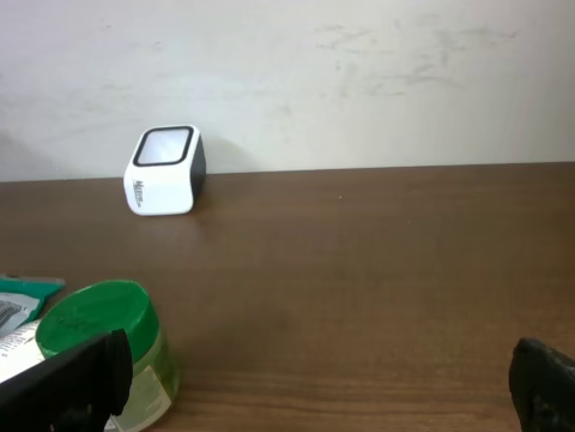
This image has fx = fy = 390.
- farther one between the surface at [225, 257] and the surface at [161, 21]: surface at [161, 21]
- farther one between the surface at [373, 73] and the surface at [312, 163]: surface at [312, 163]
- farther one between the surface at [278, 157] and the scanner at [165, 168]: surface at [278, 157]
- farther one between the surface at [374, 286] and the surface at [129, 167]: surface at [129, 167]
